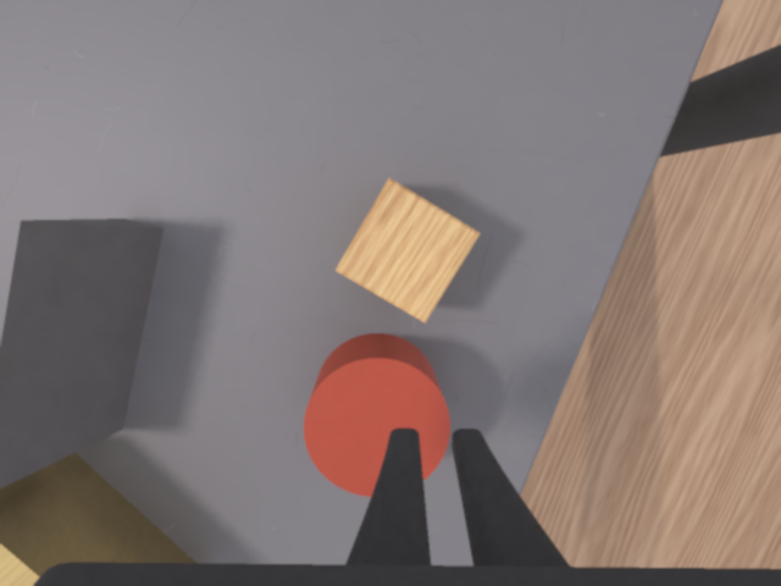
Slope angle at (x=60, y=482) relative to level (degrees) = 90°
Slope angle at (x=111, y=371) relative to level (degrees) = 76°
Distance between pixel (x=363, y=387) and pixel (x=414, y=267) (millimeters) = 42 mm
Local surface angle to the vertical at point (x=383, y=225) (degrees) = 90°
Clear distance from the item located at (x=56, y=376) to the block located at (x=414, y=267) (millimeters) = 67 mm
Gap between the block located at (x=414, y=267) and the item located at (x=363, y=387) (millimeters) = 14 mm
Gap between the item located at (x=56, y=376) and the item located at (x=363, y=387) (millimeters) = 68 mm
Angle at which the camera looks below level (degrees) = 81°
